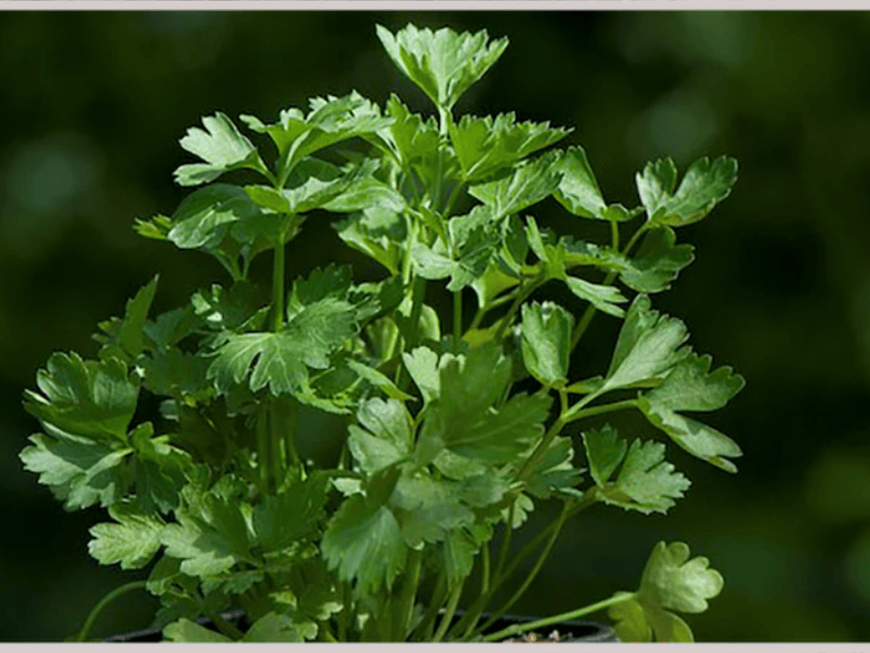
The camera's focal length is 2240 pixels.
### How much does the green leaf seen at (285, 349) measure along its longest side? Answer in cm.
Maybe 3.9 centimetres.

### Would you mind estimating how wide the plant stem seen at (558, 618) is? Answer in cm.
That'd be about 0.2 centimetres.

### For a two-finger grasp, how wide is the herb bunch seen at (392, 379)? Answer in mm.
It's about 194 millimetres across.

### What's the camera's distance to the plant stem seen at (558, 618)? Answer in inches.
It's 23.7 inches away.

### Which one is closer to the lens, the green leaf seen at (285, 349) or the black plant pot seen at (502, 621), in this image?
The green leaf, I think.

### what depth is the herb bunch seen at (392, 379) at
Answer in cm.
Maybe 62.9 centimetres.

